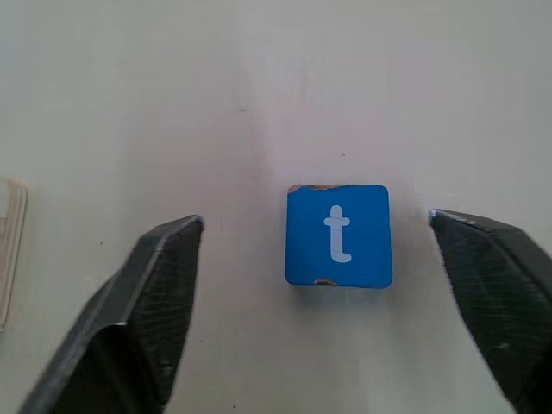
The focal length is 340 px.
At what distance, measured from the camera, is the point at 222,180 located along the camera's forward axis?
12.3cm

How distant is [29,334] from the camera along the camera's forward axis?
0.112 metres

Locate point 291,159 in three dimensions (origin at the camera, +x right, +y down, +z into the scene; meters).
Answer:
(0.007, -0.017, 0.123)

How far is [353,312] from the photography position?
0.345ft

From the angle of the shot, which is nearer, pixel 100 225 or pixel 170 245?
pixel 170 245

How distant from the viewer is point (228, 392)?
0.323 ft

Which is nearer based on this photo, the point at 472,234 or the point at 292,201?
the point at 472,234

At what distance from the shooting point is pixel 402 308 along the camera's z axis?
0.103 metres

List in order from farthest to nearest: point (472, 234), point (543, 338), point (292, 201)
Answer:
point (292, 201) > point (472, 234) > point (543, 338)

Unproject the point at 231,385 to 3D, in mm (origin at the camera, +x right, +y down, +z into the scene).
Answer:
(-12, 53, 99)

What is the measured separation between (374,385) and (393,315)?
0.021 meters

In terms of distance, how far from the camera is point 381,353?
10.0cm

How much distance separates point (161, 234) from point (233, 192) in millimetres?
46

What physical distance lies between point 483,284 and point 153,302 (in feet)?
0.229

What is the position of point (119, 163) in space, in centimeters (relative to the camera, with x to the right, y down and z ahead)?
(-5.8, -1.6, 12.9)

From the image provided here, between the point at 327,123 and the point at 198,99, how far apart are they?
0.051 meters

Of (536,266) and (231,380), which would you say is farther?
(231,380)

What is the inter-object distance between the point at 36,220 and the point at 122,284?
0.269 feet

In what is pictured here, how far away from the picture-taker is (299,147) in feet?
0.408

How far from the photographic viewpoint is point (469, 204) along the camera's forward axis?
10.9cm

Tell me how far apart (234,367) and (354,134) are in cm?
8.8

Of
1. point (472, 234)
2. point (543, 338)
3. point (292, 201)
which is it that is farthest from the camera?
point (292, 201)

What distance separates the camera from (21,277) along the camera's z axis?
0.382 ft
